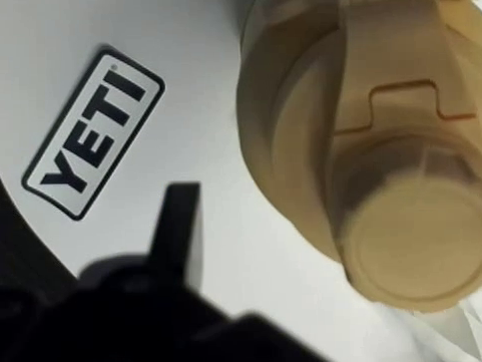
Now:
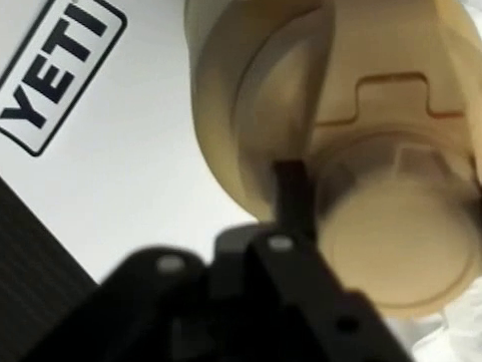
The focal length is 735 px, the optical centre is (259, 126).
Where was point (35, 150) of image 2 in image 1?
[76, 214]
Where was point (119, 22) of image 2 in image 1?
[157, 86]
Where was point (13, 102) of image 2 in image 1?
[54, 168]
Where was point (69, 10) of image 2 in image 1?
[109, 77]
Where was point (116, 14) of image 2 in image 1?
[154, 79]
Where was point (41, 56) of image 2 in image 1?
[81, 122]
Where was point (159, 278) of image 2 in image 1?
on the gripper
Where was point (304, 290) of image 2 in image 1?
on the gripper
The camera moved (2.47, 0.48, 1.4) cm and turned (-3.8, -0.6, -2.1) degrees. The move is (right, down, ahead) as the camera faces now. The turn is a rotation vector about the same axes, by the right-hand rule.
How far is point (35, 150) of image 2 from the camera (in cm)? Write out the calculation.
Same point in image 1: (76, 214)
Lens distortion: small
Corrected for the turn = (76, 214) rotated by (3.8, 0.6, 2.1) degrees = (83, 158)
Parallax in x = 83 - 35 = 48 px
Pixels from centre = 83 - 259 = -176 px
Depth = (focal length × move right - pixels from centre × move ahead) / parallax = (735 × 2.47 - (-176) × 1.4) / 48 = (1815.45 - (-246.4)) / 48 = 2061.85 / 48 = 43.0 cm
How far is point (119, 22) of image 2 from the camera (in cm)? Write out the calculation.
Same point in image 1: (157, 86)
Lens distortion: small
Corrected for the turn = (157, 86) rotated by (3.8, 0.6, 2.1) degrees = (167, 33)
Parallax in x = 167 - 119 = 48 px
Pixels from centre = 167 - 259 = -92 px
Depth = (focal length × move right - pixels from centre × move ahead) / parallax = (735 × 2.47 - (-92) × 1.4) / 48 = (1815.45 - (-128.8)) / 48 = 1944.25 / 48 = 40.5 cm
